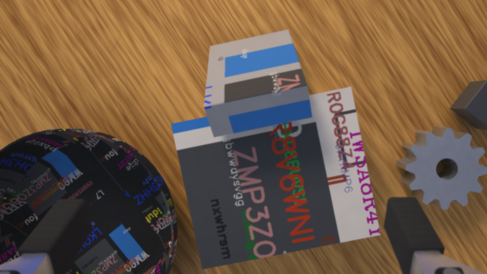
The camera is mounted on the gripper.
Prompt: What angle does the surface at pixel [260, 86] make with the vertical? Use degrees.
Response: 32

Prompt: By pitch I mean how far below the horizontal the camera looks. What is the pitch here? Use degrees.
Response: 83

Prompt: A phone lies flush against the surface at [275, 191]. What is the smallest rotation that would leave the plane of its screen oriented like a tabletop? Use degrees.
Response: 0

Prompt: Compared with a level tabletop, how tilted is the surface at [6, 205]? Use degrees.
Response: 50

